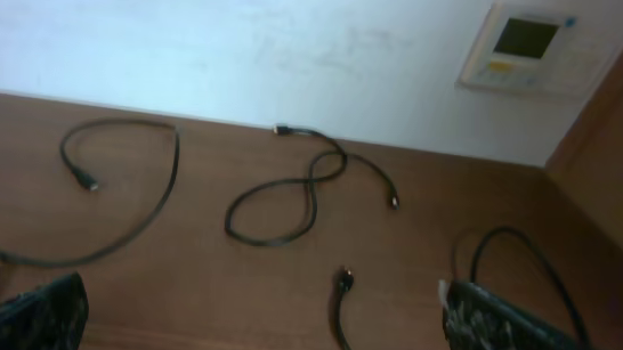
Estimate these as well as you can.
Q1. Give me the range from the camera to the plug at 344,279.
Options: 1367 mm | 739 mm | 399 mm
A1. 399 mm

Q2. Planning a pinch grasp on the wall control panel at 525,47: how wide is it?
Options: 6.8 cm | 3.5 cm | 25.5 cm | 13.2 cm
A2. 13.2 cm

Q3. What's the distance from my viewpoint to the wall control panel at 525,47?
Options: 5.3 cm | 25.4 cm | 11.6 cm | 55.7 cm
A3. 55.7 cm

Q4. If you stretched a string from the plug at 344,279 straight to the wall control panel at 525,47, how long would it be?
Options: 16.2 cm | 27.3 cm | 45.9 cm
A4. 45.9 cm

